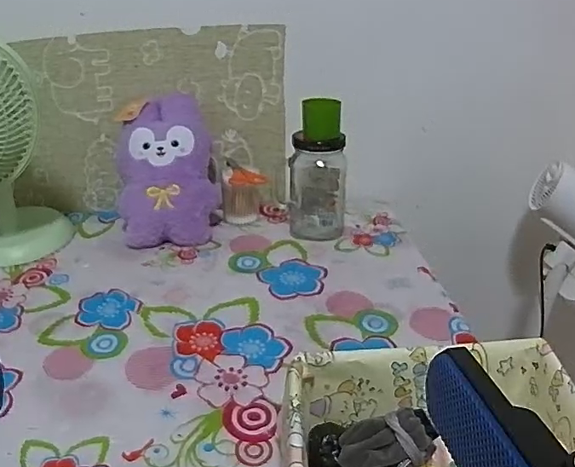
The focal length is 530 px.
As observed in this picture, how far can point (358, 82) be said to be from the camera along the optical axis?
798 millimetres

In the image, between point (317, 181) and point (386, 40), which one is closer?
point (317, 181)

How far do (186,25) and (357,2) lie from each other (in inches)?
10.33

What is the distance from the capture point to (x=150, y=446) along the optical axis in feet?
1.30

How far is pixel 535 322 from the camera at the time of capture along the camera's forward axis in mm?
1059

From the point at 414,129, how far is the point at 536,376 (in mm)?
557

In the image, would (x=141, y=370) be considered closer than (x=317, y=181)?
Yes

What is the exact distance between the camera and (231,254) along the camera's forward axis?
70.3cm

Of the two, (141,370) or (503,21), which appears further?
(503,21)

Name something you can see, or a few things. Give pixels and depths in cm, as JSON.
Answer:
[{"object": "green lid", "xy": [321, 119], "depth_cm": 67.6}, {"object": "patterned board", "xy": [150, 80], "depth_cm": 75.7}, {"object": "purple plush toy", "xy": [164, 174], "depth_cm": 69.7}, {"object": "flowered tablecloth", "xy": [133, 353], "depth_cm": 50.4}, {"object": "grey drawstring pouch", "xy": [384, 444], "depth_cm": 31.0}]

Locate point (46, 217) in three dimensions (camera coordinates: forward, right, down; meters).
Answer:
(0.742, -0.366, -0.021)

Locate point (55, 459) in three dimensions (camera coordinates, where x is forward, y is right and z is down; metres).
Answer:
(0.369, -0.182, 0.188)

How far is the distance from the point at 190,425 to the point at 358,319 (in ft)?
0.74

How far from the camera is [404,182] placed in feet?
2.88

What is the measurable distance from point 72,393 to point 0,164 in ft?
1.02

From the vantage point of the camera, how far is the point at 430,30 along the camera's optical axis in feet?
2.54

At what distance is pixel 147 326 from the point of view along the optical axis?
544 millimetres

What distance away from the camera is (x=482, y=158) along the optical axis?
0.88m
